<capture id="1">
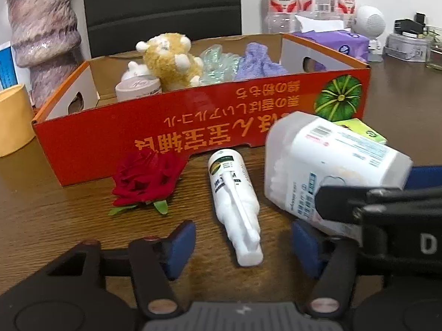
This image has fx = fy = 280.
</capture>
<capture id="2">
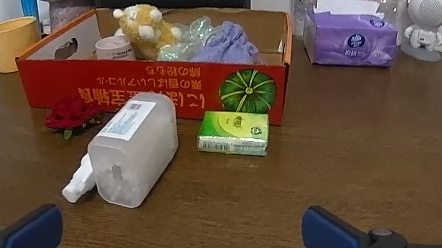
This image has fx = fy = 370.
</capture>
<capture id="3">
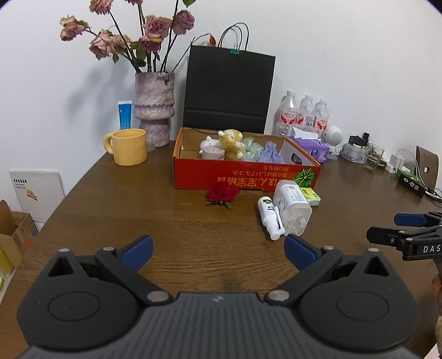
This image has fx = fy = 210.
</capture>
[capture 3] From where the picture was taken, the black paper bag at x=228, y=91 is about 0.560 m away.
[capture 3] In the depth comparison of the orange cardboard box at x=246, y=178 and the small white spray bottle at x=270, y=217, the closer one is the small white spray bottle.
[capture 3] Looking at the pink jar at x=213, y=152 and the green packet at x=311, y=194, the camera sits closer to the green packet.
